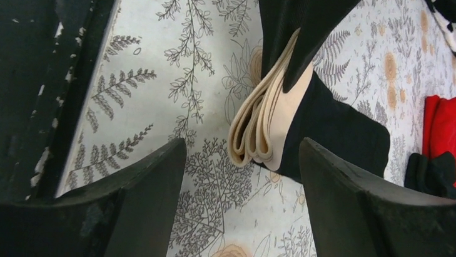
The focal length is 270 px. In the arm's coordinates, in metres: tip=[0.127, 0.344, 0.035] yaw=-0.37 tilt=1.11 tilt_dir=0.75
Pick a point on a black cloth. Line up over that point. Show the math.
Black cloth: pixel (430, 173)
Spot straight below the gripper: (240, 142)
Gap right in the picture ≈ 0.339 m
Gap up in the picture ≈ -0.058 m
Picture right, in the arm's axes = (cos(yaw), sin(yaw)) = (cos(-0.37), sin(-0.37)) = (0.932, -0.362)
Picture up, in the arm's axes = (-sin(yaw), cos(yaw)) = (0.362, 0.932)
Move = gap right * picture right + gap up * picture up = 0.339 * (0.932, -0.362) + (-0.058) * (0.362, 0.932) = (0.295, -0.177) m
New position = tip + move = (0.127, 0.344) + (0.295, -0.177) = (0.422, 0.167) m
Distance to move = sqrt(0.295^2 + (-0.177)^2) = 0.344 m
Lined up before the move (within 0.02 m)? 0.344 >= 0.02, so no
